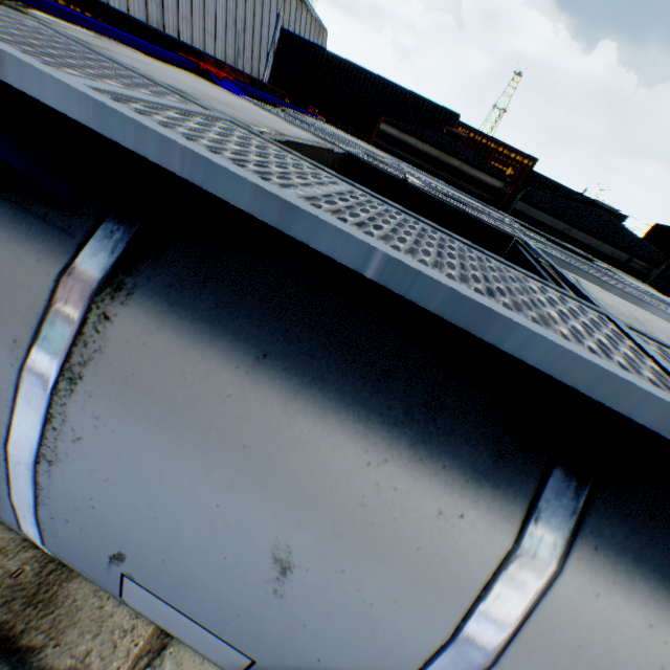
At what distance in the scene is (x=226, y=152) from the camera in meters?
0.78

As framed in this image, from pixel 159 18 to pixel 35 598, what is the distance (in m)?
32.4

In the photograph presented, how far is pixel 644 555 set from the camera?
0.90 meters

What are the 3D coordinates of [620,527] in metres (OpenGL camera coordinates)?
(0.78, -0.52, -0.91)

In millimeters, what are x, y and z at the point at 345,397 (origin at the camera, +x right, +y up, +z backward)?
(32, -179, -965)

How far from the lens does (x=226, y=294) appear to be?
3.33 ft

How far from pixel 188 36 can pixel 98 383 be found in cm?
3467

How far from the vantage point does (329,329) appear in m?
1.00

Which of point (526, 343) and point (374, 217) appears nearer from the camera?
point (526, 343)

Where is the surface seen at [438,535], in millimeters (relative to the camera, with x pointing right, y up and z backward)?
(286, -555, -928)

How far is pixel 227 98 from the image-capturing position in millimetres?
1986

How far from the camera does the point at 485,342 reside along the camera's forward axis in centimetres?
105

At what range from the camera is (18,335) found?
1.06 meters

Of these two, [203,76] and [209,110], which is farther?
[203,76]

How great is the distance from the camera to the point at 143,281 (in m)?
1.02

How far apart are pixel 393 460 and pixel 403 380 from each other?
22 centimetres

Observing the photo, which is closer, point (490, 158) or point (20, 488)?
point (20, 488)

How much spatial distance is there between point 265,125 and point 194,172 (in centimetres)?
123

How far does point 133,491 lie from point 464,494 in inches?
40.2

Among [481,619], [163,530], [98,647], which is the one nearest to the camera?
[481,619]

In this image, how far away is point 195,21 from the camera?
83.1 ft

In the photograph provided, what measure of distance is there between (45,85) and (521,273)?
1305 mm

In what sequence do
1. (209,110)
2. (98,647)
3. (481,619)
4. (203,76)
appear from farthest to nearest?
1. (203,76)
2. (98,647)
3. (209,110)
4. (481,619)
